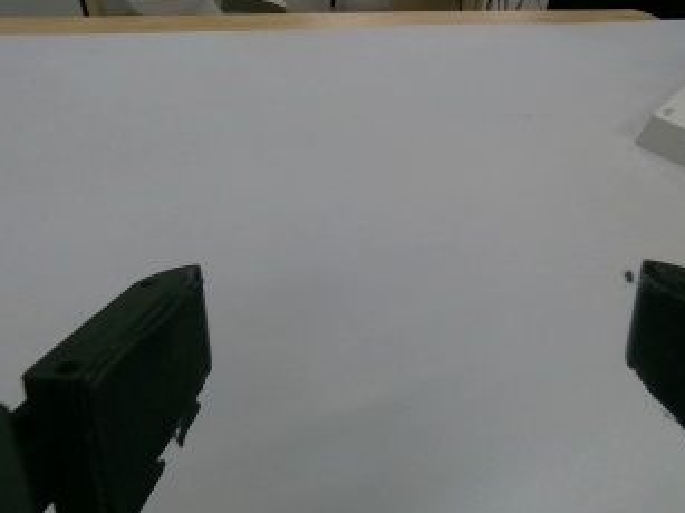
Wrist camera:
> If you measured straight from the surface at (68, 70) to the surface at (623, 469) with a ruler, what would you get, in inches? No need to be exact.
15
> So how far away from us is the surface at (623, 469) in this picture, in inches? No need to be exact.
6
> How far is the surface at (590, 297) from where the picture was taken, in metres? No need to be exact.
0.22
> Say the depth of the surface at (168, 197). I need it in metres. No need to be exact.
0.25
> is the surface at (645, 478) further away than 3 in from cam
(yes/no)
yes
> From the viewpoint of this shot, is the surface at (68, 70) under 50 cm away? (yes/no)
yes
